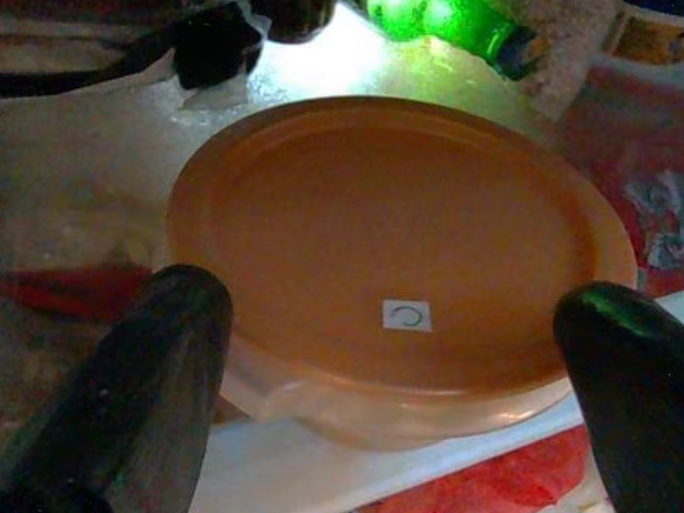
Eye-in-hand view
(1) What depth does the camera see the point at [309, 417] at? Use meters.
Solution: 0.109 meters.
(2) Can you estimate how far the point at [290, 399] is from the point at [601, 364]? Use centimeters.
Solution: 5.6 centimeters.
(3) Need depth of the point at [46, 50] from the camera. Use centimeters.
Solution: 28.9 centimeters.
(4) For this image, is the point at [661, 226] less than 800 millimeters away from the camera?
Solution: Yes.
